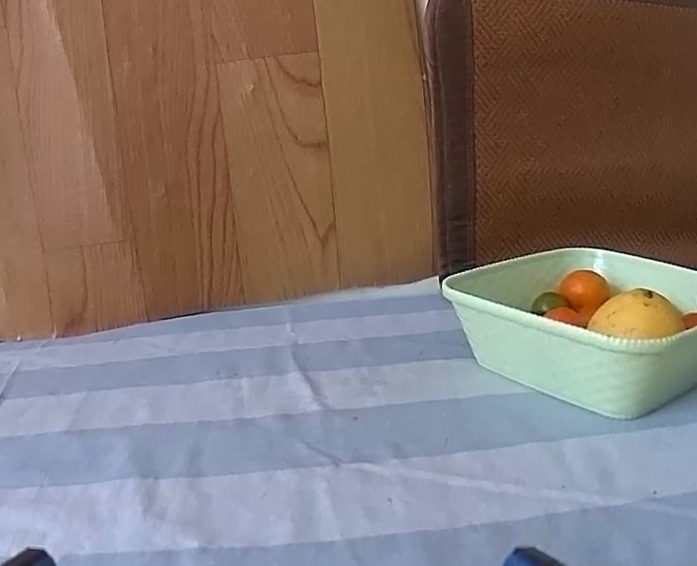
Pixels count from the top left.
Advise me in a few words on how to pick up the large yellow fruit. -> Grip it gently from above to avoid bruising.
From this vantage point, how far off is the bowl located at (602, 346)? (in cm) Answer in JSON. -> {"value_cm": 35.1}
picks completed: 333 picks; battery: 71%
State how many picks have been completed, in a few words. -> 333 picks
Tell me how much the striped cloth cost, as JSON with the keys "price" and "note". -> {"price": null, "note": "The price can't be told from the photo."}
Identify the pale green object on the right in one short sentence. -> It is a plastic basket or bowl holding fruit.
